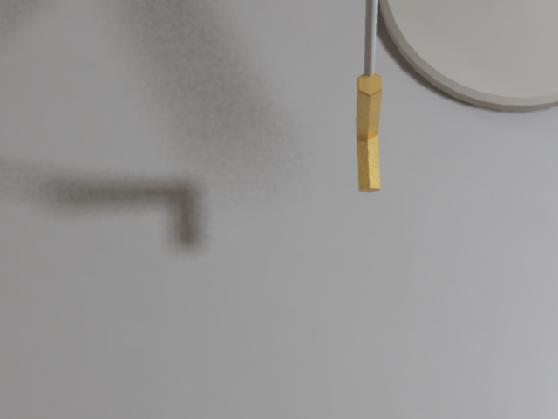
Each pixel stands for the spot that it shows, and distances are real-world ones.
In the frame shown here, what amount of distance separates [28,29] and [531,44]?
24.4cm

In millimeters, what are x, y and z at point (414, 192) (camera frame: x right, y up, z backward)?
(64, 8, -603)

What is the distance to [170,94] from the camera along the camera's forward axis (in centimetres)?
62.2

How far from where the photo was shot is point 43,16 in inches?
25.05

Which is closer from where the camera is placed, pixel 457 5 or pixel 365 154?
pixel 365 154

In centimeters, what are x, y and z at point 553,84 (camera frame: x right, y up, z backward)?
(12.7, 5.8, -59.8)

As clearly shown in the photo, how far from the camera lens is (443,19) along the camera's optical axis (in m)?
0.609

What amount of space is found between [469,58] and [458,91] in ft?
0.055

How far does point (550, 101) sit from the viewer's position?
1.964 ft

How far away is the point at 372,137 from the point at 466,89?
0.130 m

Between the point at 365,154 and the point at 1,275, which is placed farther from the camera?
the point at 1,275

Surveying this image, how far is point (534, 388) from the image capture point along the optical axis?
577 millimetres

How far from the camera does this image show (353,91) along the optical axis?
617 millimetres

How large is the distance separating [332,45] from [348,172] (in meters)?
0.064

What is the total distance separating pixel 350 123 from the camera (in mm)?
613

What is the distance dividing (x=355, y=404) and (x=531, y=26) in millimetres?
195

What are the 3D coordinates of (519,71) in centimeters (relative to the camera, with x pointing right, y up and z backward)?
(11.2, 6.5, -60.1)

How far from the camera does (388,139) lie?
610 millimetres

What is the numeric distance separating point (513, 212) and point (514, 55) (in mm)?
74

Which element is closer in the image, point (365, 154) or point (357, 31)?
point (365, 154)

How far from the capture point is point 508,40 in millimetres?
605
